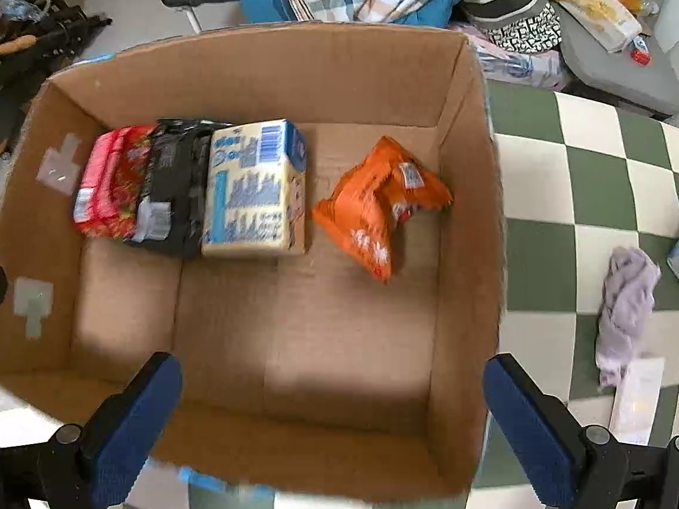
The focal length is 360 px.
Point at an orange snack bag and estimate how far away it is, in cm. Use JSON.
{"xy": [379, 206], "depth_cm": 21.4}
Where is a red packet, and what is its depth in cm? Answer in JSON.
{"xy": [110, 182], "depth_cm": 25.2}
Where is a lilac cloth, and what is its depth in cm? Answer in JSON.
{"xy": [626, 312], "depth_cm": 20.6}
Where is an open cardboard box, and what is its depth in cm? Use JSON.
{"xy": [470, 217], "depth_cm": 19.0}
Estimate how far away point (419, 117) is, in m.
0.262
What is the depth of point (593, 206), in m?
0.256
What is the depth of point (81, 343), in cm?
26.9
